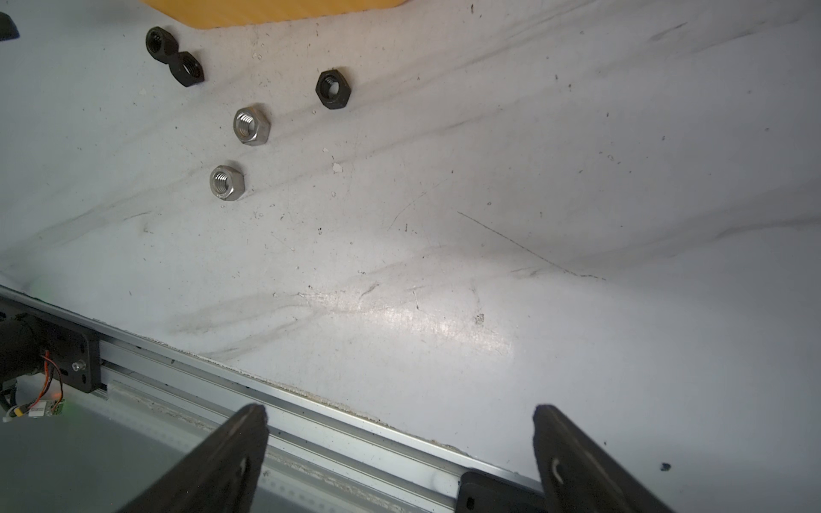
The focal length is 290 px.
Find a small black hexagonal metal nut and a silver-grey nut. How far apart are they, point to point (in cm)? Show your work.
Small black hexagonal metal nut: pixel (186, 68), depth ≈ 22.8 cm
Silver-grey nut: pixel (226, 180), depth ≈ 24.2 cm
Offset across the image ≈ 8.4 cm
Depth offset = 24.2 − 22.8 = 1.4 cm
Distance = √(offset across the image² + depth offset²) = √(8.4² + 1.4²) = 8.5 cm
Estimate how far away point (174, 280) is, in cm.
27.7
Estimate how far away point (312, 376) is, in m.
0.248
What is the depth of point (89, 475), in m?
0.357
